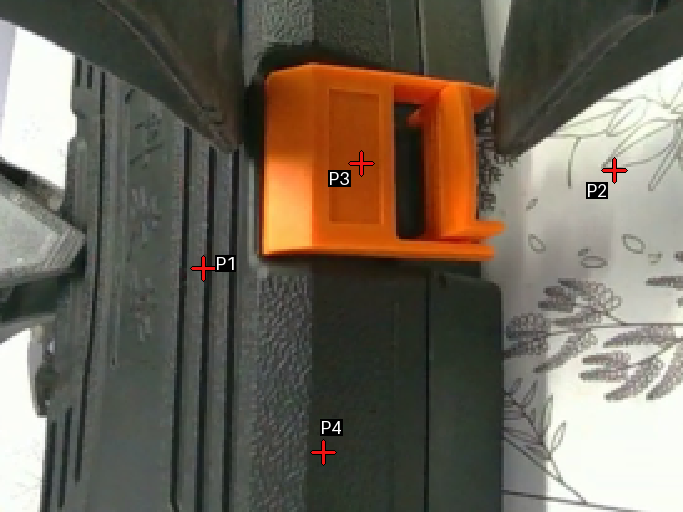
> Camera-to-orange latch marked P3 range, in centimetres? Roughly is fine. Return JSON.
{"result_cm": 13}
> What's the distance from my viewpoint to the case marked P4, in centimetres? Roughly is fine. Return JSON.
{"result_cm": 13}
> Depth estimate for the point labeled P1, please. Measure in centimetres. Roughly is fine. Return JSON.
{"result_cm": 15}
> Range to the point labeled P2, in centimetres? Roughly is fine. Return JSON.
{"result_cm": 15}
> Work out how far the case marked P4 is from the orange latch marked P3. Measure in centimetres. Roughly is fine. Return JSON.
{"result_cm": 5}
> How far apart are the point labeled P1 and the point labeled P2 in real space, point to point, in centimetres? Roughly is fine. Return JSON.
{"result_cm": 9}
